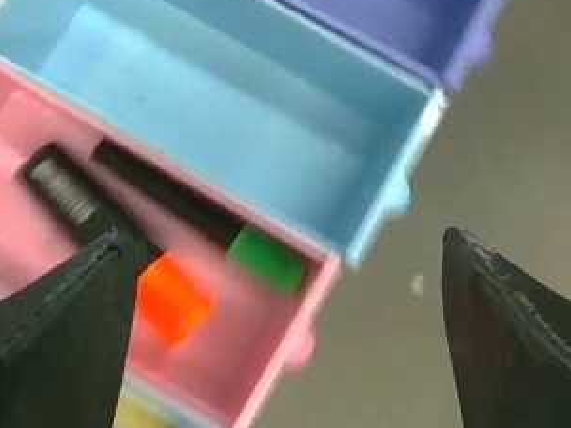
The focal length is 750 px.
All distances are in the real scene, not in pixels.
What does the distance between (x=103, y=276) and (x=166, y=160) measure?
15.0 centimetres

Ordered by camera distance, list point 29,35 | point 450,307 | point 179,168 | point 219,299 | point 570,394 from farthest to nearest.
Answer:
point 219,299
point 29,35
point 179,168
point 450,307
point 570,394

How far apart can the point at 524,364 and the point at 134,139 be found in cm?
20.5

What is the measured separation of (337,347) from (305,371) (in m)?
0.018

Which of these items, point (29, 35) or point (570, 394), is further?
point (29, 35)

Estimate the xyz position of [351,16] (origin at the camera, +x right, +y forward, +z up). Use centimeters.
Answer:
(3.2, 35.2, 9.5)

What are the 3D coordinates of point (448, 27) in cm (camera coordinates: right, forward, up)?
(7.8, 35.2, 9.0)

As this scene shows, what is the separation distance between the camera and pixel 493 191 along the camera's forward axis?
0.352 metres

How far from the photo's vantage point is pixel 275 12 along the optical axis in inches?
11.32

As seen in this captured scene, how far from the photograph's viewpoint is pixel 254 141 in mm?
345

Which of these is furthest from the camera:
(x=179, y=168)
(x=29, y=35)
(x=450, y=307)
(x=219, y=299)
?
(x=219, y=299)

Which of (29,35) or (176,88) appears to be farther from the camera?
(176,88)

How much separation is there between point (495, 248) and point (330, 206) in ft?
0.264

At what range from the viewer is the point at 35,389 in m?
0.096

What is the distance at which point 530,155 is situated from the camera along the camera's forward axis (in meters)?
0.354

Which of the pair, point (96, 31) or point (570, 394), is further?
point (96, 31)

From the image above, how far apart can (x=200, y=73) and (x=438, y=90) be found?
0.120 meters

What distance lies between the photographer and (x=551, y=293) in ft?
0.358

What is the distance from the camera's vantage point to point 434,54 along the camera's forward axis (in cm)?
34.9

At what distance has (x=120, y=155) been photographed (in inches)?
12.82

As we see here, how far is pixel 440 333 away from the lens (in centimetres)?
34.7

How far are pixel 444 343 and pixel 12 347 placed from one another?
280 millimetres

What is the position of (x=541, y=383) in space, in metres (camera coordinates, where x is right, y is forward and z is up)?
(0.030, 0.090, -0.020)
